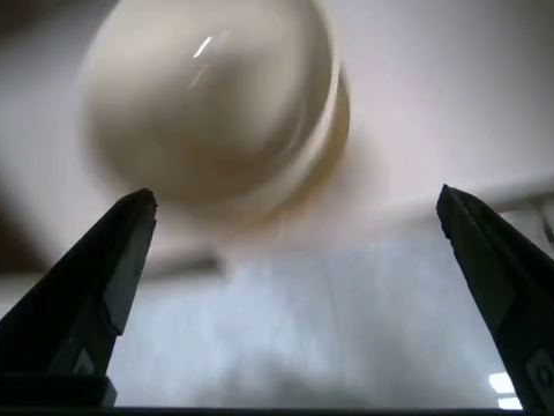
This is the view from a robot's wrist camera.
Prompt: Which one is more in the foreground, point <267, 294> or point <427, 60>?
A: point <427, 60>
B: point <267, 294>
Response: A

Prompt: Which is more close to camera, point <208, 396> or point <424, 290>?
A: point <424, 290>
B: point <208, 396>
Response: A

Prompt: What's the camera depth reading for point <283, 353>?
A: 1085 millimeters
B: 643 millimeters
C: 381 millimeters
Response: B

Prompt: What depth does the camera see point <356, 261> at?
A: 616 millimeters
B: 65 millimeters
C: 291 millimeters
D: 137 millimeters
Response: A

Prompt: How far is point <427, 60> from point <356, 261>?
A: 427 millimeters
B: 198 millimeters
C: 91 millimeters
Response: A

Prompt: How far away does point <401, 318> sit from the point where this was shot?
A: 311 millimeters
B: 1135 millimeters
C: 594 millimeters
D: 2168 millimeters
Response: C

